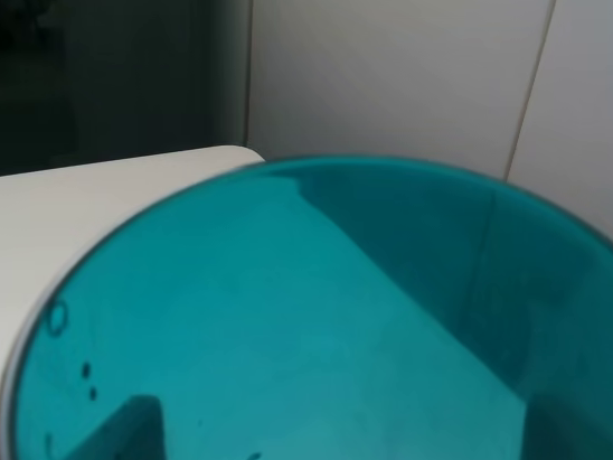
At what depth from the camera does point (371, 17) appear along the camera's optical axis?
1.755 ft

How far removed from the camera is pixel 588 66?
0.413m

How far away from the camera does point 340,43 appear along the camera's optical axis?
1.871 ft

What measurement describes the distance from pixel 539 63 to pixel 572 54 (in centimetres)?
2.3

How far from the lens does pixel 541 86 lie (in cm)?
44.1

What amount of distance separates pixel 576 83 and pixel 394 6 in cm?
15.6

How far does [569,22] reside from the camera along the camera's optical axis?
0.413 meters

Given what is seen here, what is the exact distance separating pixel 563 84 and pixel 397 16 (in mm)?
143

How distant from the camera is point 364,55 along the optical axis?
0.555 metres

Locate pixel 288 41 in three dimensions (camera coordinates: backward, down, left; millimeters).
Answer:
(-620, -169, 16)

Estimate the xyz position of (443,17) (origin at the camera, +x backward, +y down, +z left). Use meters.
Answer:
(-0.483, -0.150, -0.097)

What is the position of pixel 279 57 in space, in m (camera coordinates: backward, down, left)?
(-0.637, -0.160, 0.025)

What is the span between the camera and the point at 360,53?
0.557 meters

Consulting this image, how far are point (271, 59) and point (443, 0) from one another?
0.694ft

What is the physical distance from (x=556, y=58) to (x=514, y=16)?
0.132 feet

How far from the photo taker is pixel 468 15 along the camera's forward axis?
46.7 cm

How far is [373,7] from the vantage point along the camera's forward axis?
53.0cm

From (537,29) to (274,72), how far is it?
280 millimetres
